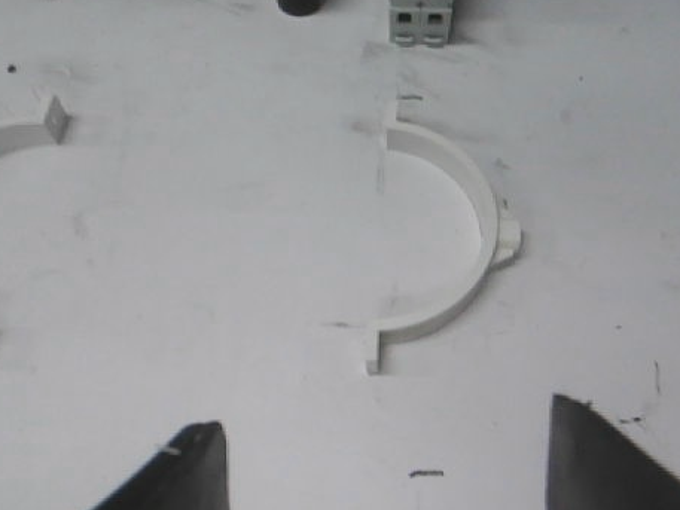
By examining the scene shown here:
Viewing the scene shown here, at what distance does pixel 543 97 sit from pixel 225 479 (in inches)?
14.07

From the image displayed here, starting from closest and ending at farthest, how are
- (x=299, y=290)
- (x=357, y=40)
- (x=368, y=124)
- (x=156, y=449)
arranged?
(x=156, y=449)
(x=299, y=290)
(x=368, y=124)
(x=357, y=40)

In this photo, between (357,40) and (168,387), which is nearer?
(168,387)

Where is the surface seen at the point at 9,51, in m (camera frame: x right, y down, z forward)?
(-0.195, -0.120, 0.451)

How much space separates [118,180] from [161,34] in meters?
0.10

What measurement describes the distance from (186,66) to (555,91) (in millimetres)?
216

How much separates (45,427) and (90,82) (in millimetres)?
202

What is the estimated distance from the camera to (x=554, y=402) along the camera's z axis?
338mm

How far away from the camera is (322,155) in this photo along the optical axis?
1.340 ft

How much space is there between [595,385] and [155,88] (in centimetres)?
29.2

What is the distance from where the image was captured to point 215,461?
10.6 centimetres

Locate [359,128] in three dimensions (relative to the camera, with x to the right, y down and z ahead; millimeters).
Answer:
(11, -71, 415)

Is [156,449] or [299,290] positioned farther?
[299,290]

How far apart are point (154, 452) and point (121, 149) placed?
0.17 meters

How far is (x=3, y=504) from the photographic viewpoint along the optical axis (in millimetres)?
332

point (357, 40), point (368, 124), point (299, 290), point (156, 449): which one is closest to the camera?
point (156, 449)

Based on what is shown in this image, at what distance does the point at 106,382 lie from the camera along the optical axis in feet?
1.16

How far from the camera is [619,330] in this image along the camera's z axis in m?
0.35

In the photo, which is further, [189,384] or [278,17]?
[278,17]

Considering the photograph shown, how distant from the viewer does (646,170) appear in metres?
0.39

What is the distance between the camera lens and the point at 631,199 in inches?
15.16

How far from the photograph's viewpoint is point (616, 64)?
0.43 meters

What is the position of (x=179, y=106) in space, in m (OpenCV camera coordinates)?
(-0.091, -0.085, 0.427)
